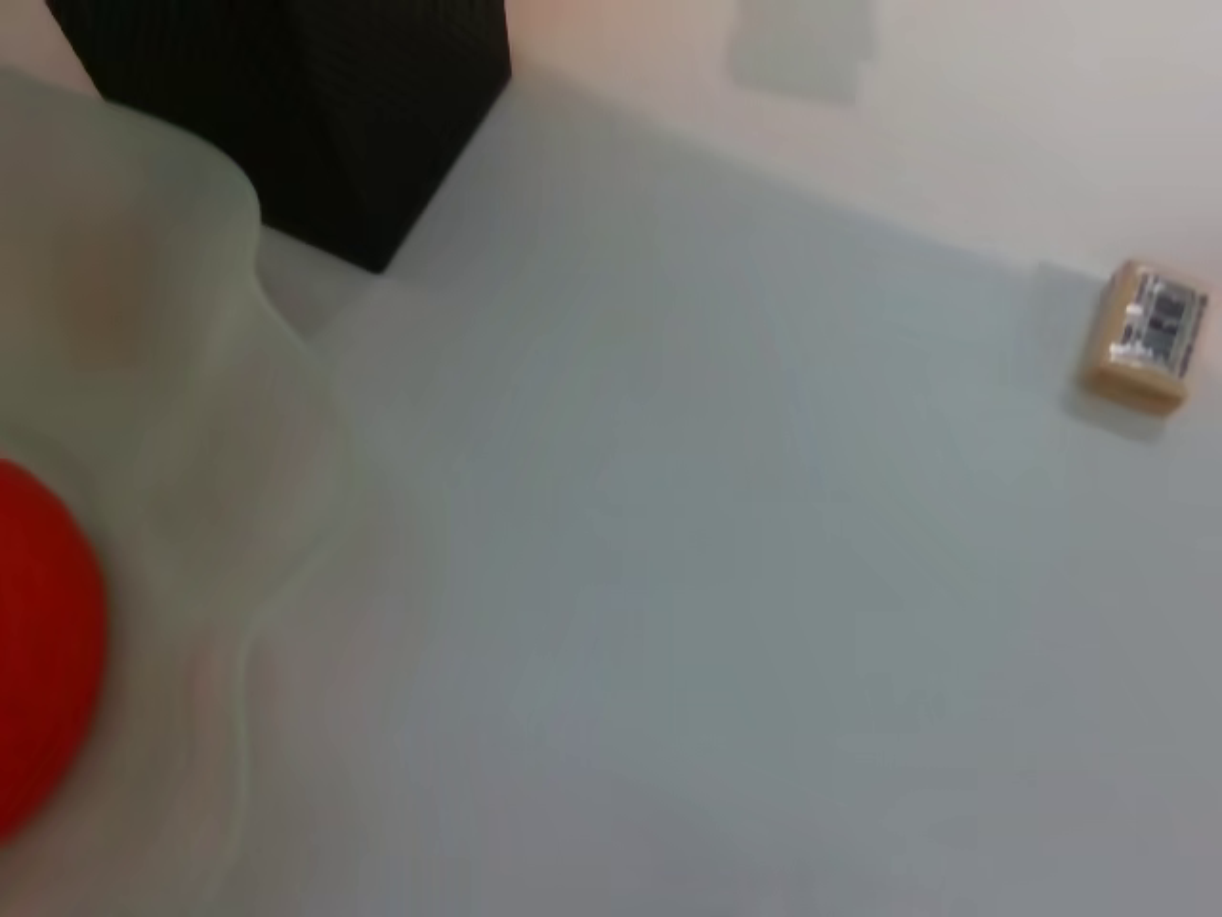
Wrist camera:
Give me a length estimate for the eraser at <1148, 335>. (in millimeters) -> 35 mm
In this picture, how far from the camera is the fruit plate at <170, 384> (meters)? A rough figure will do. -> 0.27 m
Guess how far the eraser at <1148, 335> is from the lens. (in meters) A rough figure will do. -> 0.28 m
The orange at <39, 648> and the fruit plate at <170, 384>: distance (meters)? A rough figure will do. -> 0.07 m
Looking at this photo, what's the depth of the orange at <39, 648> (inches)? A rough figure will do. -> 9 in
